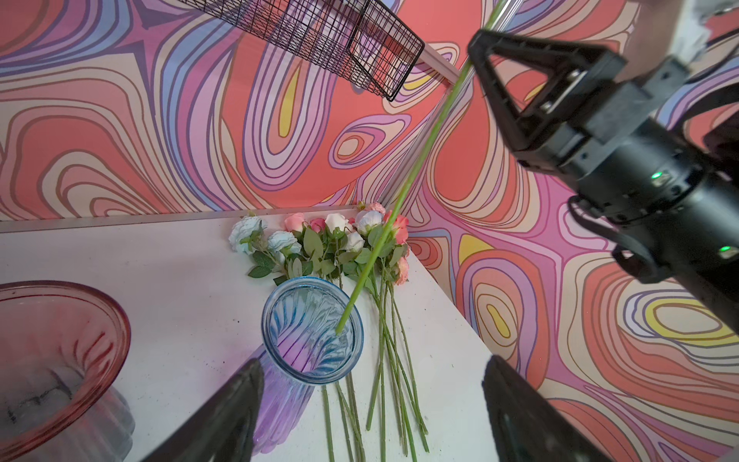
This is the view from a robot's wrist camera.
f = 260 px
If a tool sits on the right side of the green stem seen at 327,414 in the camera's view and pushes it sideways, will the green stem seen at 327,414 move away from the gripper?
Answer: Yes
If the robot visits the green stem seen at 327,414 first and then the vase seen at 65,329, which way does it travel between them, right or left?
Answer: Left
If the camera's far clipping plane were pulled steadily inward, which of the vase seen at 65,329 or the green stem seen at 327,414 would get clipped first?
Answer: The green stem
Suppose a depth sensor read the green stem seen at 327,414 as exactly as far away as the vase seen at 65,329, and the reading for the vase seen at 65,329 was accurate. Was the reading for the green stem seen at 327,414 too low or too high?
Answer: Too low
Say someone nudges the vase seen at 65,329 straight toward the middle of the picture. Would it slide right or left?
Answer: Right
